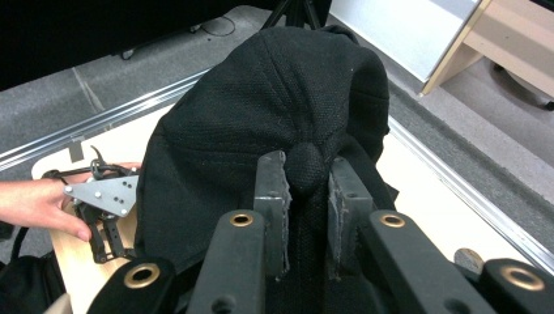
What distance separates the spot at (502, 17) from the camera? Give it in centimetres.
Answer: Around 111.1 centimetres.
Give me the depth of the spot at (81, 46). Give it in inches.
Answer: It's roughly 54.2 inches from the lens.
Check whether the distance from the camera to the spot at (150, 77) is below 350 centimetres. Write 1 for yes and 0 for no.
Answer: 1
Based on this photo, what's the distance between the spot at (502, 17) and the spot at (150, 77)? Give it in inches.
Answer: Best guess: 63.8 inches.
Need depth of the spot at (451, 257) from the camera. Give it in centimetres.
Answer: Depth: 44.8 centimetres.
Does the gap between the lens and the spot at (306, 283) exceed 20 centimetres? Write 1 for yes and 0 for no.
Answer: 0
